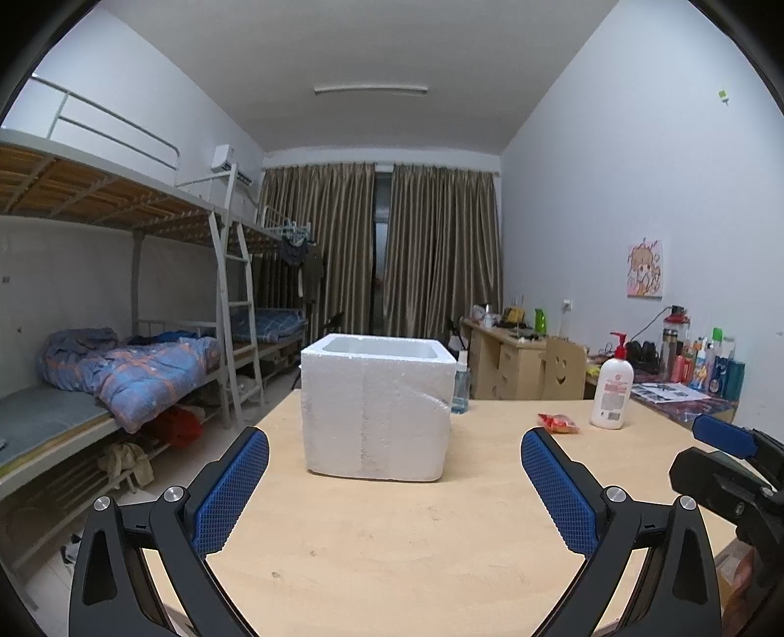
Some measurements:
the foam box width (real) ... 171 mm
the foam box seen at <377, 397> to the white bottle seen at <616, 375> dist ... 480 mm
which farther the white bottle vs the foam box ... the white bottle
